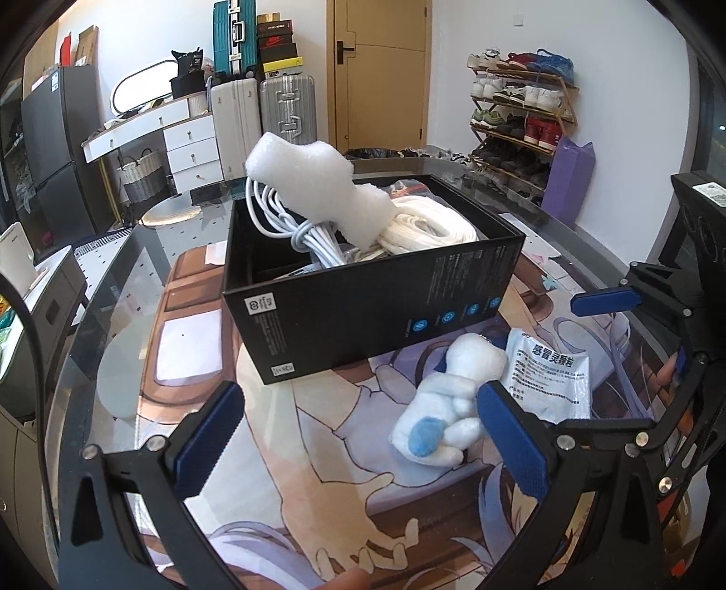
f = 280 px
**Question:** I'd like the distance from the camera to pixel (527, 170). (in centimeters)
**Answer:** 125.3 cm

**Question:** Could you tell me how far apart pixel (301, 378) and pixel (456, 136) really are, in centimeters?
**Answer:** 246.6 cm

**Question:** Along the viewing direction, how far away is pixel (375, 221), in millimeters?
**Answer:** 164 mm

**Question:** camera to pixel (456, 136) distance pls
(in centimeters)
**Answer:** 197.3 cm

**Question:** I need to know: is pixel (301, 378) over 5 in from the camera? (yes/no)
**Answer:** yes

